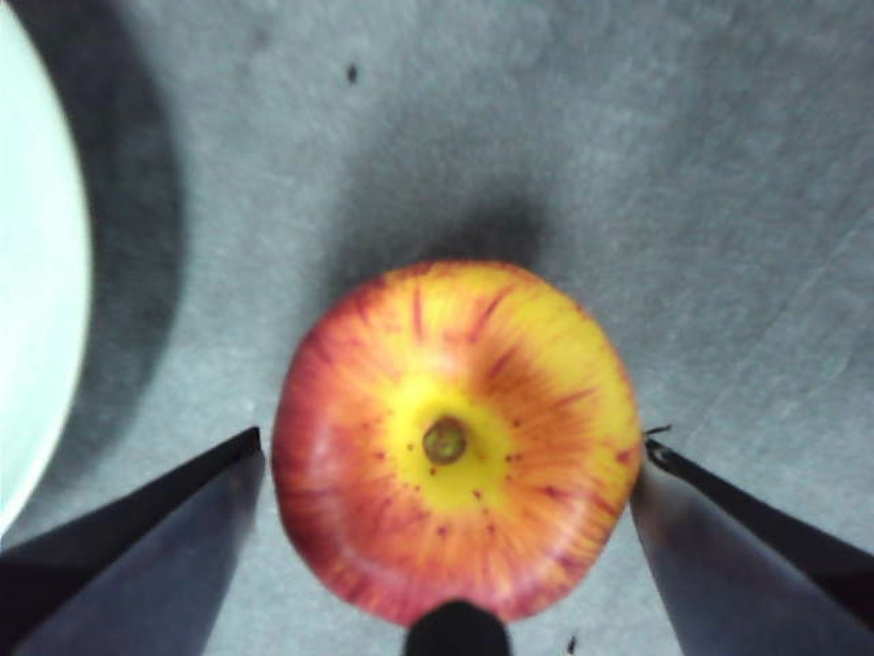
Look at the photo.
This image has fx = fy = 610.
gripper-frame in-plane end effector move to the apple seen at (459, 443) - 0.002 metres right and 0.016 metres up
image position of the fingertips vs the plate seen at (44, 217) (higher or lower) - lower
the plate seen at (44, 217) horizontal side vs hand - left
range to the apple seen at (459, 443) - 0.104 metres
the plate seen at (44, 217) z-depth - 0.148 metres
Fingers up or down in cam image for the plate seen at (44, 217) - up
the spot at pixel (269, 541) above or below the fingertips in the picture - below
